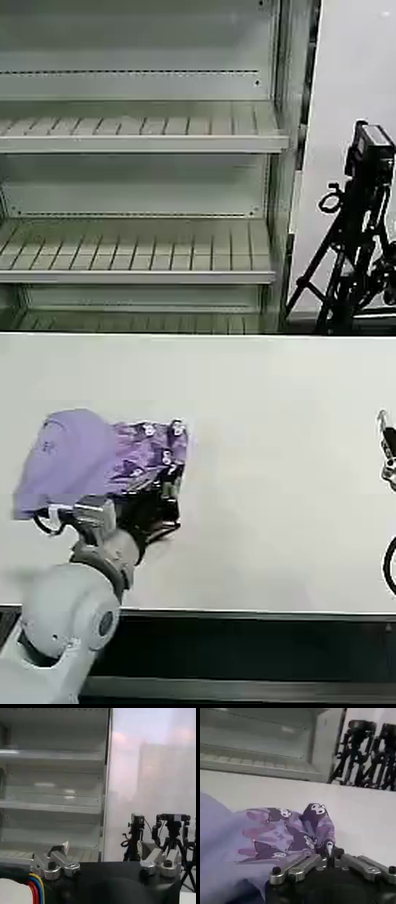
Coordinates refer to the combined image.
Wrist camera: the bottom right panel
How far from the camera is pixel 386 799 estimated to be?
532mm

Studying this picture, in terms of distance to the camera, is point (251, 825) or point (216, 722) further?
point (216, 722)

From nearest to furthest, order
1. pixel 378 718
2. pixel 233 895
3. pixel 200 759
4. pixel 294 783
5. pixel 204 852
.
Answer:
1. pixel 233 895
2. pixel 204 852
3. pixel 294 783
4. pixel 200 759
5. pixel 378 718

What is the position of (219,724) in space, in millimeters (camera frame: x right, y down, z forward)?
(-470, -494, 1127)

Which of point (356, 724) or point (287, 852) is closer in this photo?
point (287, 852)

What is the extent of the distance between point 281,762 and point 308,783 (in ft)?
1.97

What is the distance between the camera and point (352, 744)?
1.10m

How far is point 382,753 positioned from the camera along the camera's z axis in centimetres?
118.2

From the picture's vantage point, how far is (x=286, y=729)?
1193 mm

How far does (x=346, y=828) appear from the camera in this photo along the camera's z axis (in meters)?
0.32

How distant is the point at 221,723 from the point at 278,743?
0.35m

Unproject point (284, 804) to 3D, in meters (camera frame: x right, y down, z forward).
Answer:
(-0.028, -0.003, 0.379)

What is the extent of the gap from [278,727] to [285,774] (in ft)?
1.42

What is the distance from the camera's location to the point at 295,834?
25.5cm

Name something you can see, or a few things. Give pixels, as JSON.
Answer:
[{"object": "T-shirt", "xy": [206, 841]}]

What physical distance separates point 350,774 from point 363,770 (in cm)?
11.3

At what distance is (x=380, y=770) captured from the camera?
119.4cm

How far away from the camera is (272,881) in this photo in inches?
5.04
